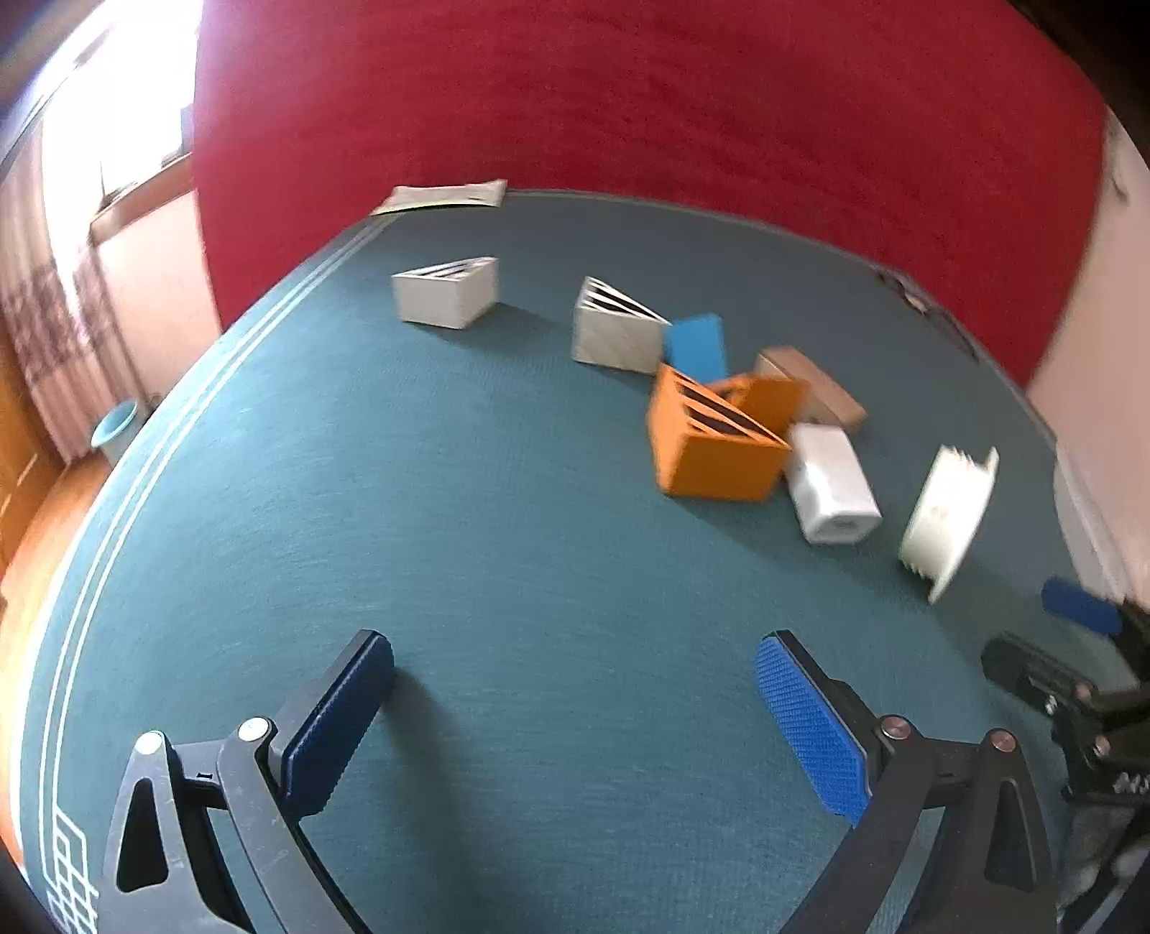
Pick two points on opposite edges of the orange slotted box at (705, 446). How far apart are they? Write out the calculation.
Physical size ≈ 3.8 cm
Edge pixels: (678, 496), (729, 403)
Apparent size = √((729 - 678)² + (496 - 403)²) = 106 px
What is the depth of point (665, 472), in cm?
15.7
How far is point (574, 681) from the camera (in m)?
0.115
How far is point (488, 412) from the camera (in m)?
0.182
